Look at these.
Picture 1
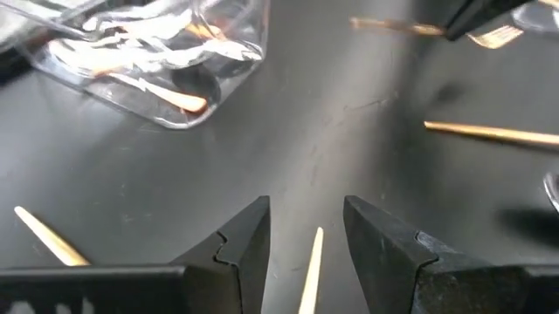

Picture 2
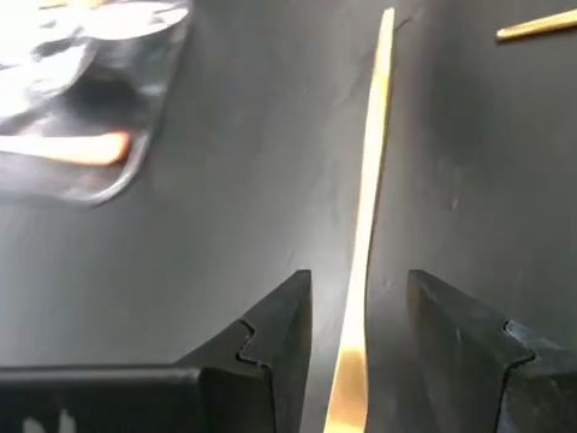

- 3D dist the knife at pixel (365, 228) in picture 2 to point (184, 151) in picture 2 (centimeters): 10.6
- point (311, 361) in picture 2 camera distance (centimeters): 15.7
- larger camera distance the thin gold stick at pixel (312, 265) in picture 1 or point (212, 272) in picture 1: thin gold stick at pixel (312, 265) in picture 1
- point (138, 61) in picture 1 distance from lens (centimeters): 29.1
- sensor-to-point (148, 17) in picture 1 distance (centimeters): 35.4
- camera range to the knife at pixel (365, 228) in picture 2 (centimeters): 16.8
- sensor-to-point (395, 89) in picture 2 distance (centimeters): 18.4
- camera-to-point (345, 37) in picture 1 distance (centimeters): 33.2
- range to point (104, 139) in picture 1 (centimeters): 23.9
